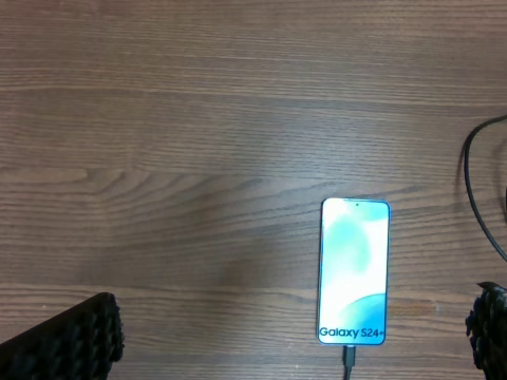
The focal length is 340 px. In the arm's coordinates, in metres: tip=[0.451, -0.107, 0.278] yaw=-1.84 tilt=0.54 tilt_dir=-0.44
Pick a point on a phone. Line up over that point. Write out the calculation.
Phone: at (356, 217)
Spot straight below the gripper: (257, 240)
Gap right in the image ~ 0.107 m
Gap up in the image ~ 0.025 m
Image right, in the arm's axes = (cos(yaw), sin(yaw)) = (cos(-1.84), sin(-1.84)) = (-0.266, -0.964)
Image up, in the arm's axes = (-sin(yaw), cos(yaw)) = (0.964, -0.266)
Move = gap right * image right + gap up * image up = 0.107 * (-0.266, -0.964) + 0.025 * (0.964, -0.266) = (-0.004, -0.110) m
Goal = tip + move = (0.451, -0.107) + (-0.004, -0.110) = (0.447, -0.217) m
Length of the move = sqrt((-0.004)**2 + (-0.110)**2) = 0.110 m
Lined up to begin with (within 0.02 m)? 0.110 >= 0.02, so no
